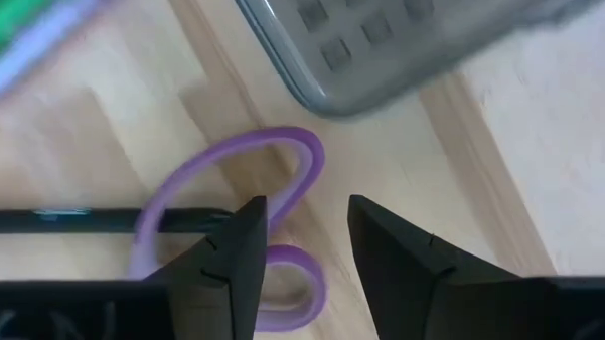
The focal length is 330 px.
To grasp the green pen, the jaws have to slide left.
